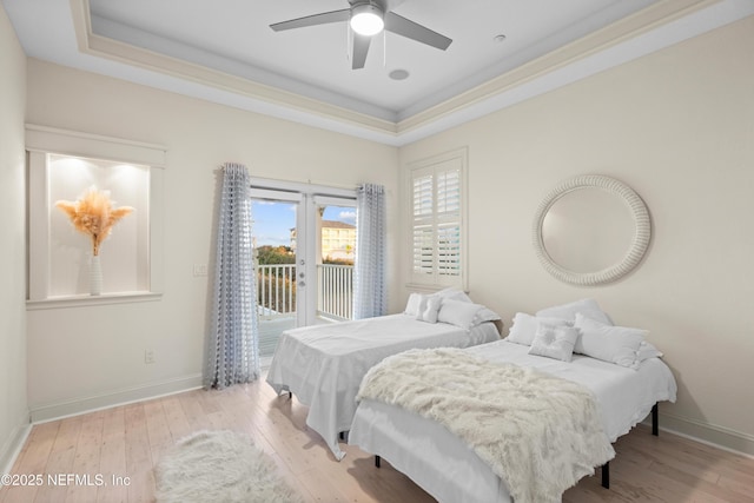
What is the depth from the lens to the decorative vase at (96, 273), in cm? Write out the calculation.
Edges: (96, 255), (95, 295)
Physical size across the view ≈ 34.9 cm
Size in the image = √((96 − 95)² + (295 − 255)²) = 40 px
Focal length ≈ 360 px
Depth = focal length × physical size ÷ size in the image = 360 × 34.9 ÷ 40 = 314.1 cm
